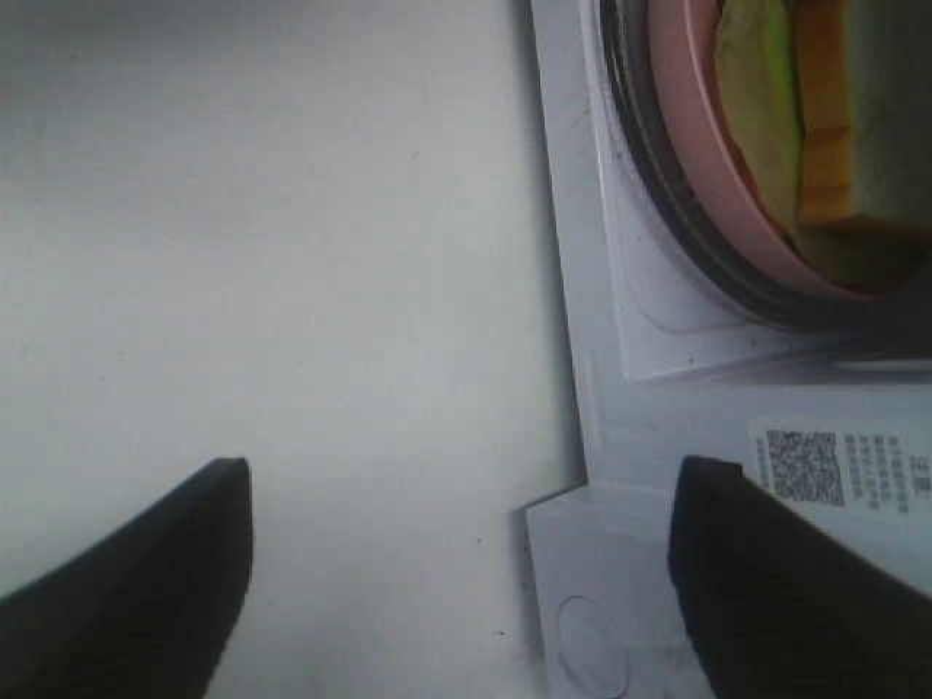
<question>how far is the white microwave near (x=707, y=360) off the gripper centerline, left or right?
1: right: 10.7 centimeters 2: left: 10.7 centimeters</question>
<answer>1</answer>
<question>For pointing straight at the pink plate near (x=685, y=25), is the needed shift up or down in the camera frame?
1: down 2: up</question>
<answer>2</answer>
<question>Which way should I jog the tool to line it up with the pink plate near (x=685, y=25), left or right?
1: right 2: left</question>
<answer>1</answer>
<question>Quick check: fingertips to the round button near (x=593, y=654), along the approach axis, how far?
1: 4.7 centimeters 2: 10.2 centimeters</question>
<answer>2</answer>
<question>Distance from the jaw tips to the white microwave near (x=707, y=360) along the approach axis?
1: 8.8 centimeters 2: 18.3 centimeters</question>
<answer>2</answer>
